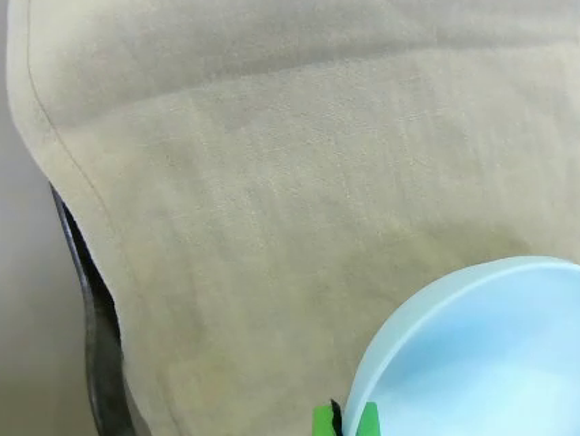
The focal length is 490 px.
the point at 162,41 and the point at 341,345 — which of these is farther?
the point at 341,345

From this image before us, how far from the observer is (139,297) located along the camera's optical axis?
0.163 metres

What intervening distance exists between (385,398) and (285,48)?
123mm

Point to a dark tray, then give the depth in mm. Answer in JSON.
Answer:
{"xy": [102, 387], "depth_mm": 171}

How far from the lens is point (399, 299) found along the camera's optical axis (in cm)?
17.4

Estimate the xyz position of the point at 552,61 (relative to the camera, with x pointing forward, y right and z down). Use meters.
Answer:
(0.174, 0.104, -0.065)

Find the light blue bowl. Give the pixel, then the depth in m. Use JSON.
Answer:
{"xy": [511, 378], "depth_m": 0.166}

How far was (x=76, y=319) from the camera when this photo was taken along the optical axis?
165 mm

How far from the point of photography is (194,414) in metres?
0.175

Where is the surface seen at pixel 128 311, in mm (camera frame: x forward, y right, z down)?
(164, -56, 32)

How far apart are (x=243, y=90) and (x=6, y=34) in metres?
0.086

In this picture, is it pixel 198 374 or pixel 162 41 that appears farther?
pixel 198 374

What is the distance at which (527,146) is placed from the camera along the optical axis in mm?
176

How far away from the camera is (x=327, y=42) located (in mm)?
154

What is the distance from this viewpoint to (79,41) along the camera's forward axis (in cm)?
14.4

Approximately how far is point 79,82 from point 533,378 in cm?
19.3

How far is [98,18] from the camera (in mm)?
144

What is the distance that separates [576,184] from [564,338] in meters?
0.067
